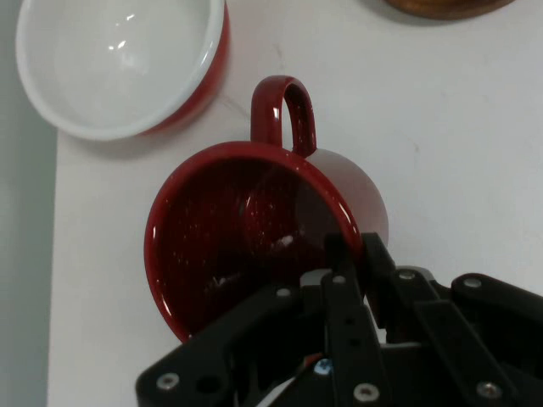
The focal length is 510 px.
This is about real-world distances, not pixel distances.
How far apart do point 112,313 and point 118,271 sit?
1.16 inches

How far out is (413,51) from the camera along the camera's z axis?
320 mm

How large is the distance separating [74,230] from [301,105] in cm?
22.2

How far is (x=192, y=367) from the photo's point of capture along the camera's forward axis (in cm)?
11.0

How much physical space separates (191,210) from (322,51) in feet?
0.539

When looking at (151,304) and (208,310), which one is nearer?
(208,310)

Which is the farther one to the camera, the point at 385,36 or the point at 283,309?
the point at 385,36

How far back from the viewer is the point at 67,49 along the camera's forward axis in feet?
1.235

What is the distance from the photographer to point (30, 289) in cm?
48.5

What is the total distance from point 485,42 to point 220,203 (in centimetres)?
18.9

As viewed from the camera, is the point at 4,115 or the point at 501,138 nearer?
the point at 501,138

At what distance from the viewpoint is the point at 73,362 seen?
373 mm

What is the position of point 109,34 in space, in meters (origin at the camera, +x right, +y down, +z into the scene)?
(-0.121, -0.125, 0.385)

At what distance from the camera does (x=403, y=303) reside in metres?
0.133

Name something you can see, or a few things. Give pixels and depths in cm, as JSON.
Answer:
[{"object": "red bowl", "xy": [120, 64], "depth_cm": 38.0}, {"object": "red mug", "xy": [255, 230], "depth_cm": 26.6}]

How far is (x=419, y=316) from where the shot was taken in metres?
0.118

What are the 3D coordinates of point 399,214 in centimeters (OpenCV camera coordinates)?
(7.7, 0.7, 31.2)

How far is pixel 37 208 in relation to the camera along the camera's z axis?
495mm
